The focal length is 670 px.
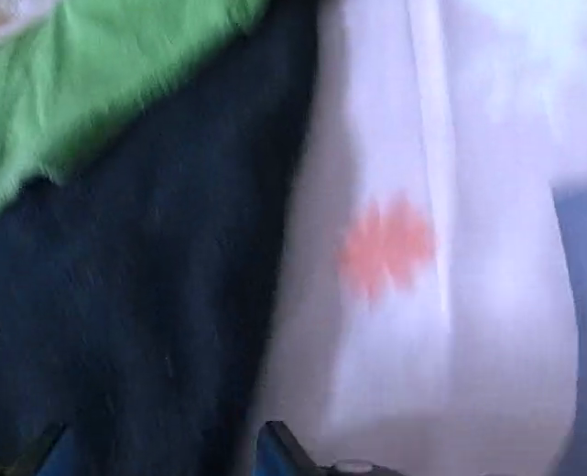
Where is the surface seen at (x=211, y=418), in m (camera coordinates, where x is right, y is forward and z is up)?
(-0.021, 0.173, -0.048)

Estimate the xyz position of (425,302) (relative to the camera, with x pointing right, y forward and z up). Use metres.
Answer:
(0.034, 0.170, -0.016)

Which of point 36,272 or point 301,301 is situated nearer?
point 301,301

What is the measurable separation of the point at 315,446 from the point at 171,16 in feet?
0.71

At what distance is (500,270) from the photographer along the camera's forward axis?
16.3 cm

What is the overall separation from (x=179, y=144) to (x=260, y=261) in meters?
0.08

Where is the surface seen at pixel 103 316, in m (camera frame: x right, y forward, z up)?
(-0.065, 0.222, -0.027)

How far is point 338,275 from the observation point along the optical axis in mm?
191

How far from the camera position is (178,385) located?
186 mm

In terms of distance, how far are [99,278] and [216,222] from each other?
0.179 feet

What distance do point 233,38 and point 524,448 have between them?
20.9cm

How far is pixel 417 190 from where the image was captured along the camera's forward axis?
0.631 feet

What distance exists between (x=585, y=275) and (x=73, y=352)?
166 mm

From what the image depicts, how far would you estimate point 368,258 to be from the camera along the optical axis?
188 mm

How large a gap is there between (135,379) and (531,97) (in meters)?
0.15

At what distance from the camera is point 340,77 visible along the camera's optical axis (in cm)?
24.2

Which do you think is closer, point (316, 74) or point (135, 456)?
point (135, 456)

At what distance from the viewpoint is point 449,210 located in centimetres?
18.2

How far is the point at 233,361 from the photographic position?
7.23 inches

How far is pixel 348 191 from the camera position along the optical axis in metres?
0.21

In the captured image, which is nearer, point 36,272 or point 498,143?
point 498,143
